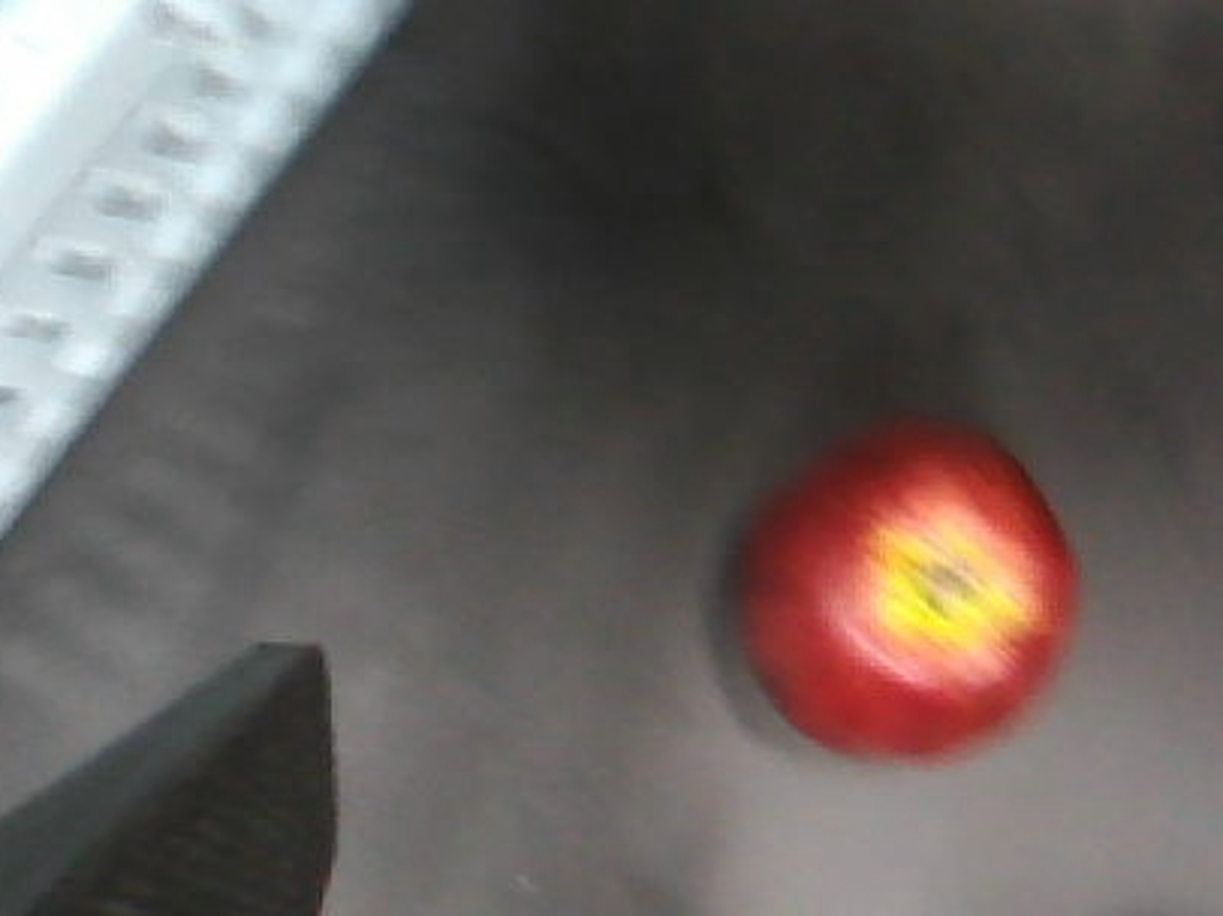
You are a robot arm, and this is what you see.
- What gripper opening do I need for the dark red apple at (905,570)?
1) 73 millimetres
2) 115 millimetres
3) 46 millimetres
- 1
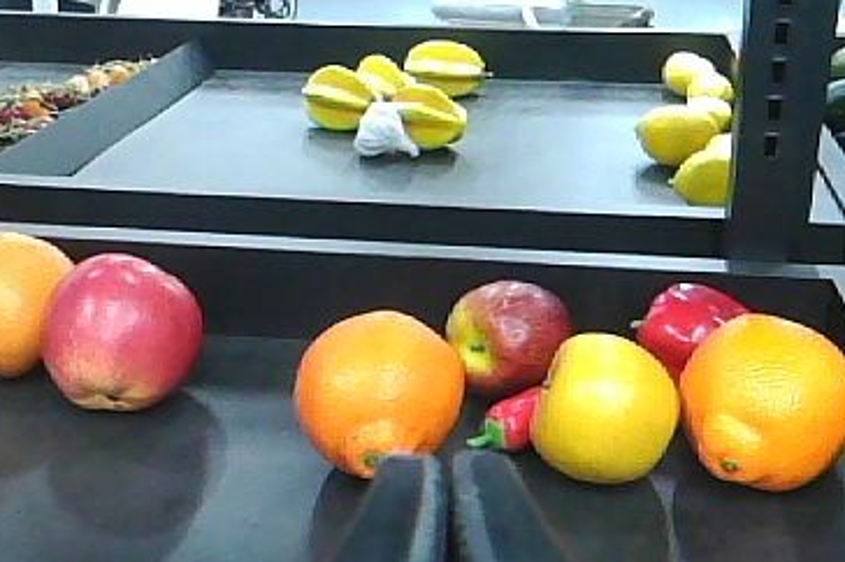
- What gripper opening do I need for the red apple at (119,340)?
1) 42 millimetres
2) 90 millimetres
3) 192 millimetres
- 2
